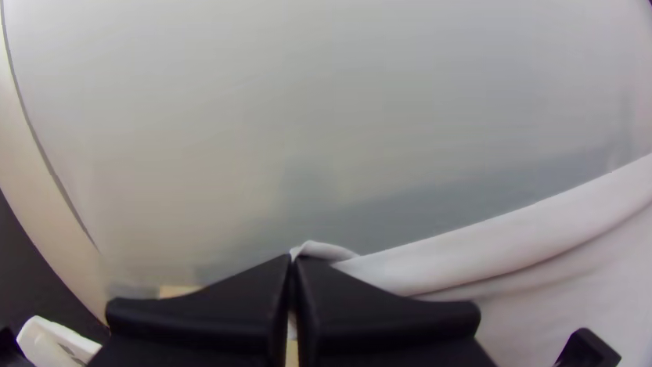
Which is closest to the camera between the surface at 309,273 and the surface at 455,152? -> the surface at 309,273
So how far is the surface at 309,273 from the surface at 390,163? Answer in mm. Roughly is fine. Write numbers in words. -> two hundred ninety-one millimetres
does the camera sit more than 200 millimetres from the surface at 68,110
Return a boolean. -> true
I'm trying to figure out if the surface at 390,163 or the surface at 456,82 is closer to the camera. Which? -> the surface at 456,82
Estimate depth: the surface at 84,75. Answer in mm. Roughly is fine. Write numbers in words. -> two hundred seventy-nine millimetres
